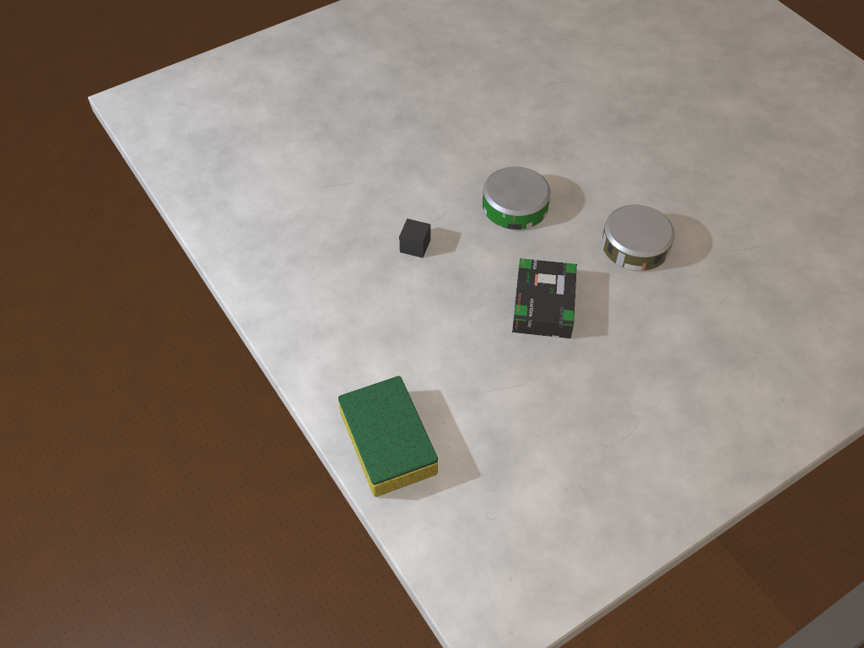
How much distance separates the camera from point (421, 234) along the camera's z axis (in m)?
1.140

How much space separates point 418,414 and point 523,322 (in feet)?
0.579

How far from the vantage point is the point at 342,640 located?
1.685 m

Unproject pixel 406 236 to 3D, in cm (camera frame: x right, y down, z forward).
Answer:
(-3.1, -10.6, 113.8)

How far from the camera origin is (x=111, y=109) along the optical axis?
131.5cm

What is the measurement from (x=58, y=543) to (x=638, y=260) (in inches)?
50.19

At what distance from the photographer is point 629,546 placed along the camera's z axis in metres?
0.939

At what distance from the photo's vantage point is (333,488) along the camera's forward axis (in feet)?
6.105

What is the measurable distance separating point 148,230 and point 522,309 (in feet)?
4.711

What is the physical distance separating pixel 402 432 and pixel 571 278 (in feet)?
0.943

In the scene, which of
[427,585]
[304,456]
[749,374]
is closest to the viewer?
[427,585]

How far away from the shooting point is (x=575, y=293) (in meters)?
1.089

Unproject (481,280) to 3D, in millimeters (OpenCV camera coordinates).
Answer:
(60, -53, 1137)

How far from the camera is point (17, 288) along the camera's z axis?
7.061 feet

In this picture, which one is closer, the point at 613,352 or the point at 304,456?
the point at 613,352

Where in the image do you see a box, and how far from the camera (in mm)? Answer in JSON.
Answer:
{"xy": [545, 298], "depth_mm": 1085}

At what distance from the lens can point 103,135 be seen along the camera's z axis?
96.46 inches

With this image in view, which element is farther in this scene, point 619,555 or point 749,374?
point 749,374
